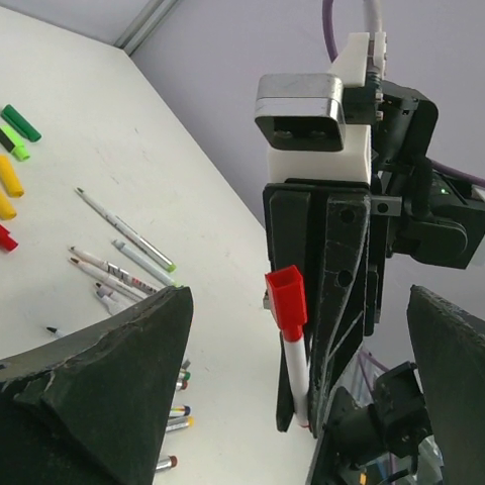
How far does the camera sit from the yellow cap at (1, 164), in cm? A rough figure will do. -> Around 35 centimetres
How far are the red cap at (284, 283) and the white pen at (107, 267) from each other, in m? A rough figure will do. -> Around 0.29 metres
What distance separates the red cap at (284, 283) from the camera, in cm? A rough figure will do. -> Around 16 centimetres
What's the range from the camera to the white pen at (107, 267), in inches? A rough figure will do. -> Around 15 inches
